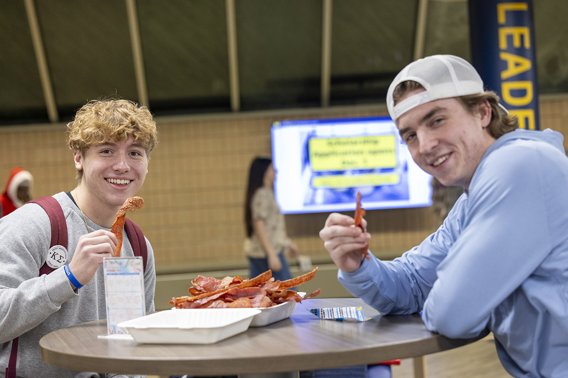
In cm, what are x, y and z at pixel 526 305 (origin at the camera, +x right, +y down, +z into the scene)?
(54, 26, 114)

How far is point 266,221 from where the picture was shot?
4.37 metres

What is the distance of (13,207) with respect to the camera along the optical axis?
5.02 m

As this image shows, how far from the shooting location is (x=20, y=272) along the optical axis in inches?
57.4

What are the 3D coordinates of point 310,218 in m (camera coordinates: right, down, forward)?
(0.31, 0.34, 5.93)

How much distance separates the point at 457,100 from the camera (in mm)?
1308

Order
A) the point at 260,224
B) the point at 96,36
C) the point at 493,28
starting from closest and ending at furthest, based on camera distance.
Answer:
the point at 493,28, the point at 260,224, the point at 96,36

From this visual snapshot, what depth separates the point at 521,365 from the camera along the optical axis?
1.18 meters

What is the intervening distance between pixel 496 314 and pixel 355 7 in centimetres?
504

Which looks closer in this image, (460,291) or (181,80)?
(460,291)

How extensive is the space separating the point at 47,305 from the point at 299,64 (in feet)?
16.4

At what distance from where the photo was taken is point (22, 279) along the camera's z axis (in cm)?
145

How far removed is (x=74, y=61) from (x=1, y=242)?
4794mm

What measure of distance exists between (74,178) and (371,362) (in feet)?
18.9

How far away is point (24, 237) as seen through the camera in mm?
1491

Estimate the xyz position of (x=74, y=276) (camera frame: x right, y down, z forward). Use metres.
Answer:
(-0.55, 0.23, 1.34)

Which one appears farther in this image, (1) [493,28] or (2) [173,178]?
(2) [173,178]

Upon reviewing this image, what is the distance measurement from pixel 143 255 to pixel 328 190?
409 centimetres

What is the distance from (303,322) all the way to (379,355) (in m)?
0.34

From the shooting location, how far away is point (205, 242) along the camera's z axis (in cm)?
599

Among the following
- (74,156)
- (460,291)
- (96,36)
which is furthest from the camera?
(96,36)

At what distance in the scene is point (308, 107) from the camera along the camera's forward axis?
20.1 ft

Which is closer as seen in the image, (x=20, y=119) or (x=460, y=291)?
(x=460, y=291)
